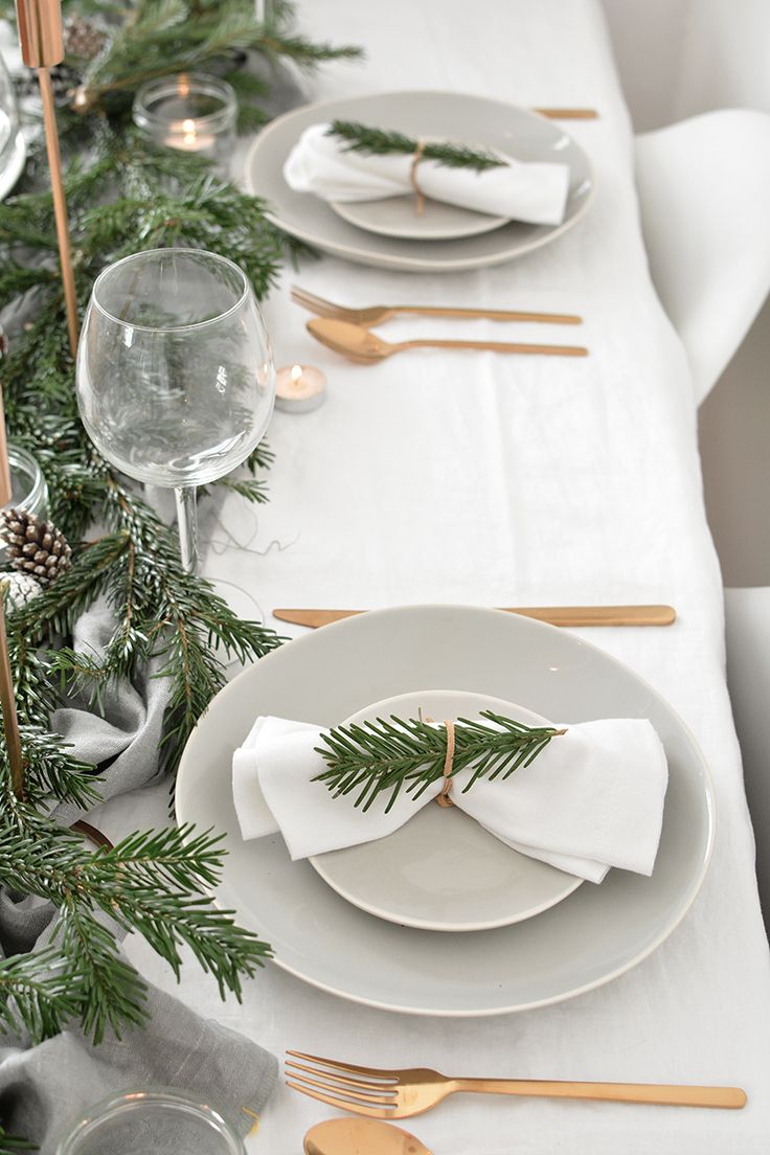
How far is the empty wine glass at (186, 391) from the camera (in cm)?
69.4
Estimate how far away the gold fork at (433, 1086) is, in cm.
56.3
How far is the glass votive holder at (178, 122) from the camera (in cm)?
129.4
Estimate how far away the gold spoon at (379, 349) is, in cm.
105.5
